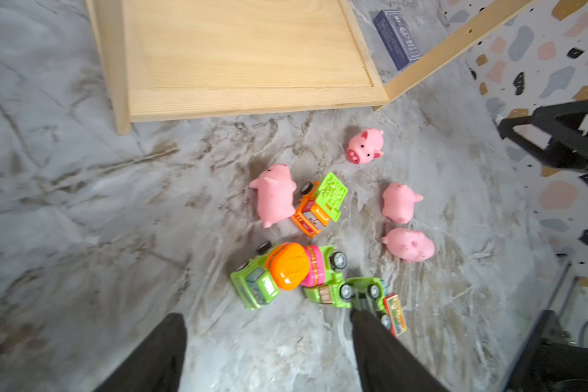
Can you confirm the blue box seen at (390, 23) lies to the right of the end effector? Reply YES or NO. Answer: YES
What's the vertical misalignment between the gripper heading and the blue box, seen in the wrist cam? Report lengths in centimeters. Answer: Estimate: 13.4 centimeters up.
Which way is the pig seen at (276, 187) from the fingertips, left or right, and how far? Report lengths in centimeters. Answer: For the pig seen at (276, 187): 0.6 centimeters right.
If the gripper moves 20 centimeters in the direction it points, is it still short of the pig seen at (276, 187), or not? Reply YES or NO. Answer: NO
The blue box: still ahead of the fingertips after they advance 83 centimeters in the direction they face? Reply YES or NO. Answer: NO
